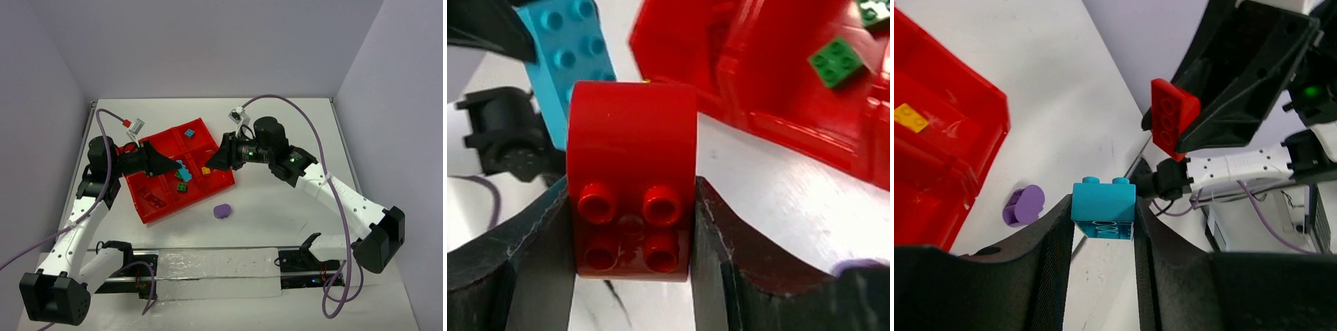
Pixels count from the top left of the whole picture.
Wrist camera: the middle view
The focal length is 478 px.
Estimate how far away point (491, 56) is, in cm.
77.7
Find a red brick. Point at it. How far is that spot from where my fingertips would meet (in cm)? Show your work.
Where the fingertips would meet: pixel (634, 185), depth: about 14.9 cm
Red brick: pixel (629, 183), depth: about 11.9 cm
Forward = object depth - fingertip depth = 11.9 - 14.9 = -3.0 cm
Right of the fingertips: about 0.0 cm
Down from the fingertips: about -0.4 cm
Distance = sqrt(forward^2 + right^2 + down^2) = sqrt((-3.0)^2 + 0.0^2 + (-0.4)^2) = 3.0 cm
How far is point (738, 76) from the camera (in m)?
0.374
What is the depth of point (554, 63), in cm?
19.2
